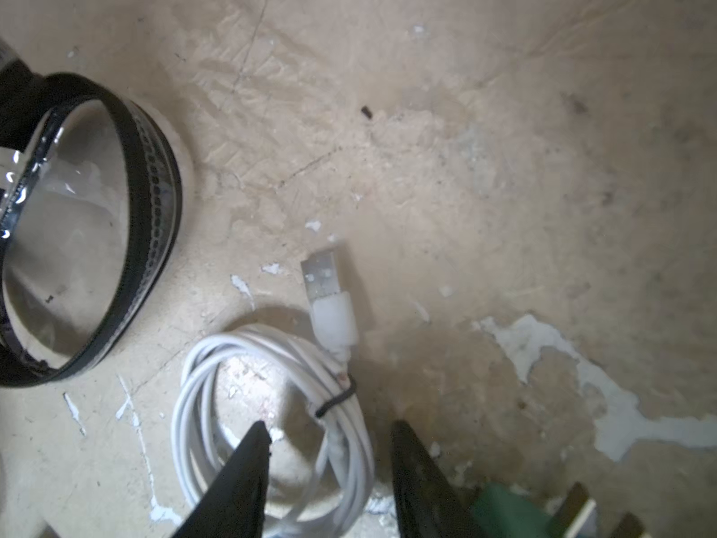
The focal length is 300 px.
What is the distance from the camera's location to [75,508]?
0.371ft

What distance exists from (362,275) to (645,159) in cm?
8.2

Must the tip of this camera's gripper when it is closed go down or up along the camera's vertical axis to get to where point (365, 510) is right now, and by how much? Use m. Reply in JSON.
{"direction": "down", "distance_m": 0.025}

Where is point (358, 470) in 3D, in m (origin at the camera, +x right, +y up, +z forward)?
(-0.001, -0.057, 0.091)

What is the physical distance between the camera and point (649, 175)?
0.09m

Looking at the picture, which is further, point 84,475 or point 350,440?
point 84,475

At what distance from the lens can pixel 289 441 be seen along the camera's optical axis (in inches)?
4.06

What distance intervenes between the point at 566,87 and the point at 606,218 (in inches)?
1.42

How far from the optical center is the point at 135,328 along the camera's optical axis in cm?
10.7

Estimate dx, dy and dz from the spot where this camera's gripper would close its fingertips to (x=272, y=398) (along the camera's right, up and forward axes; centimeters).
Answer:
(-2.1, 0.8, 0.8)

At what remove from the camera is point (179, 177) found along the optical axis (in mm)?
101

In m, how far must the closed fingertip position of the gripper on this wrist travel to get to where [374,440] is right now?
0.01

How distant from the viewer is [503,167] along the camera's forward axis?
93mm

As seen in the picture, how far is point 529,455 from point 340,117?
0.11m

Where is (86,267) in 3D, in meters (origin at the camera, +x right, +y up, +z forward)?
(-0.107, 0.001, 0.107)

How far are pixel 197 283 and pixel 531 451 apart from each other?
0.390 feet

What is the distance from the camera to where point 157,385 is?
0.11 m

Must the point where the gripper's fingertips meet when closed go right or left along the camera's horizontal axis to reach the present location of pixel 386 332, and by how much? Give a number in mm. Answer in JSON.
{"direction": "right", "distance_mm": 18}

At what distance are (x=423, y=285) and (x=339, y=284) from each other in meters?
0.03

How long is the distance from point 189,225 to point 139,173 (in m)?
0.02

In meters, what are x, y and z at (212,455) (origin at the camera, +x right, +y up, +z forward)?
(-0.053, -0.063, 0.105)

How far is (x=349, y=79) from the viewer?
96 millimetres

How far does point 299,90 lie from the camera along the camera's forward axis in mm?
97
